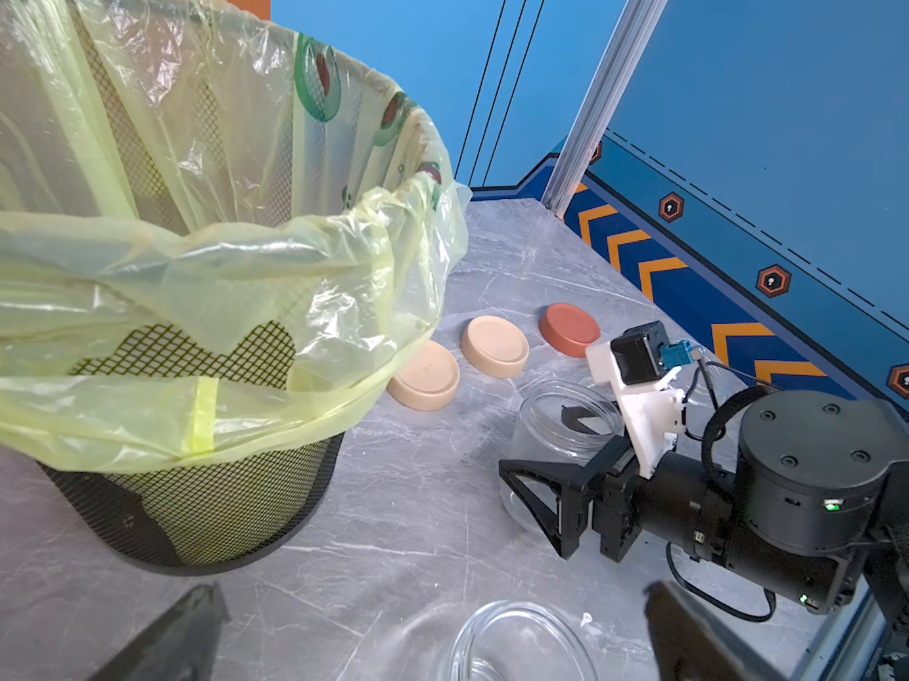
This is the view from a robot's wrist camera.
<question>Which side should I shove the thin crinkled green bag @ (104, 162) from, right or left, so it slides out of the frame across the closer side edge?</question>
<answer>right</answer>
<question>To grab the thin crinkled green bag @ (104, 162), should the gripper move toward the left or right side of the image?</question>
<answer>left</answer>
